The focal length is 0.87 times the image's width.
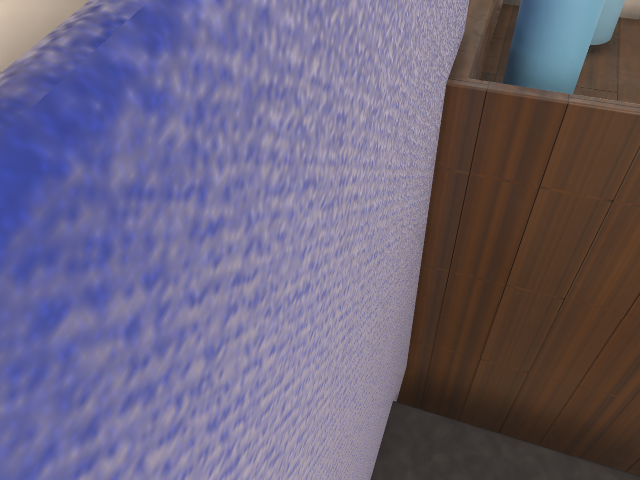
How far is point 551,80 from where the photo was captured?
3.729ft

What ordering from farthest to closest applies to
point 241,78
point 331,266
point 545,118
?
point 545,118 → point 331,266 → point 241,78

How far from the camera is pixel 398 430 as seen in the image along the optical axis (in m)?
1.577

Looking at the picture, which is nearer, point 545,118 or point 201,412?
point 201,412

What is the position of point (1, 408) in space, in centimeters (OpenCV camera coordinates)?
(-8.6, 4.6, 15.2)

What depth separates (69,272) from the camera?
0.544ft

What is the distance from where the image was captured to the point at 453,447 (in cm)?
153.9

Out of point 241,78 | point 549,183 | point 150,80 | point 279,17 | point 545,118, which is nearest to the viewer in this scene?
point 150,80

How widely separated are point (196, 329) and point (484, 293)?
51.04 inches

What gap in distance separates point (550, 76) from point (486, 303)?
24.04 inches

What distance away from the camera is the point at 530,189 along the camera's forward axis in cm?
115.8

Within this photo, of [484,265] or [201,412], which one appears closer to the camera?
[201,412]

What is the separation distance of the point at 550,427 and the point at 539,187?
3.475ft

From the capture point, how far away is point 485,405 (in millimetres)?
1892

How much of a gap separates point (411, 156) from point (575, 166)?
0.444 m

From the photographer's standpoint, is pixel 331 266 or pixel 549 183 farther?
pixel 549 183

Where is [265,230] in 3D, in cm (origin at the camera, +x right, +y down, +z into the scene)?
(-3.0, -0.5, 31.4)

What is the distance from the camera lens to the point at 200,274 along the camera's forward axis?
9.80 inches

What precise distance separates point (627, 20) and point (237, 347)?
64.45 inches

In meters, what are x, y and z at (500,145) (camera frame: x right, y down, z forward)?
(0.354, -0.186, 1.103)

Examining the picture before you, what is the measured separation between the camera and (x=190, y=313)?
24.8 centimetres

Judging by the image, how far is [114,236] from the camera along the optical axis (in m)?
0.183

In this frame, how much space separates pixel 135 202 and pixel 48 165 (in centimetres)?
4.1
